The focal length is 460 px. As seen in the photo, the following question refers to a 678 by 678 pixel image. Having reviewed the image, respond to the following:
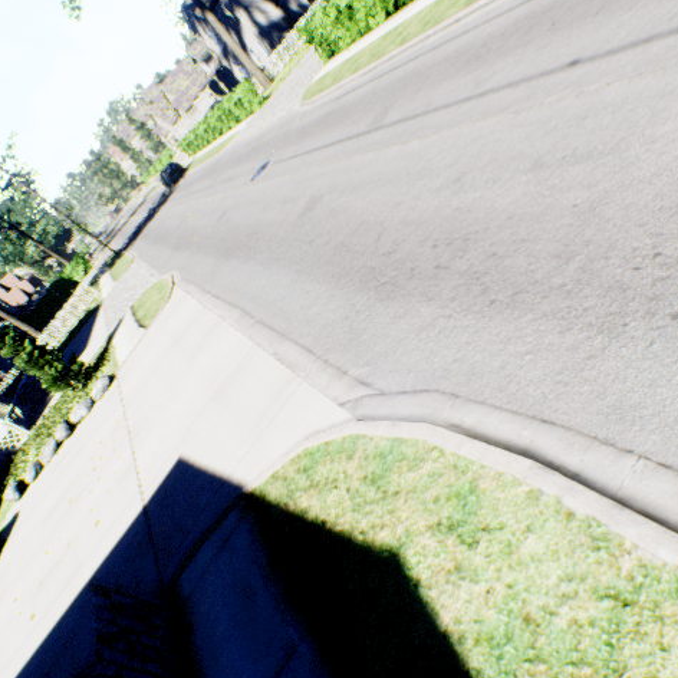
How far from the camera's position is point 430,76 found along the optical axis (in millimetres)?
10157

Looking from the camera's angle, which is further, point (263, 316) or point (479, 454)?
point (263, 316)

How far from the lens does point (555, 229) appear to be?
4.71 metres

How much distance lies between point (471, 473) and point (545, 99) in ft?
17.4

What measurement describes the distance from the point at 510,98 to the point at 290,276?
4.62 m

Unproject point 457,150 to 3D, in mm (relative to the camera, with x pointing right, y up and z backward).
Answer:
(1811, 2915, -7150)

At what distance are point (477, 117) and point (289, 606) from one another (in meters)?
7.25

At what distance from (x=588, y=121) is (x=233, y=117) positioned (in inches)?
1271

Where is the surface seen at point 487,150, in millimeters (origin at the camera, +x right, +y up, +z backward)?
(2069, 2650, -6518)

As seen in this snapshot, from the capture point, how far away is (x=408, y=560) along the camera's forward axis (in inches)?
139

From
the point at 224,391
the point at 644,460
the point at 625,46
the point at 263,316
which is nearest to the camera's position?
the point at 644,460

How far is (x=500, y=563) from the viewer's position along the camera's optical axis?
10.1ft

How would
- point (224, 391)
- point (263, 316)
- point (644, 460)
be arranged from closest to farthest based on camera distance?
point (644, 460) < point (224, 391) < point (263, 316)

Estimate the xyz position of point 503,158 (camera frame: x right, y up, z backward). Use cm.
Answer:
(214, 237, -610)

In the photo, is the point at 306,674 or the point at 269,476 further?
the point at 269,476

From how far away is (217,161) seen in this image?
29.3 meters

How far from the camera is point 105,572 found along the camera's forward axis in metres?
6.94

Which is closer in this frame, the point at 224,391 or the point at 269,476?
the point at 269,476

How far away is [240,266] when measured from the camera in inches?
456

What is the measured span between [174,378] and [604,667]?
8966mm

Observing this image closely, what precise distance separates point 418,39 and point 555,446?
1257 centimetres

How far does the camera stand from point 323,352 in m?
6.32

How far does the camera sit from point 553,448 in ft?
11.2
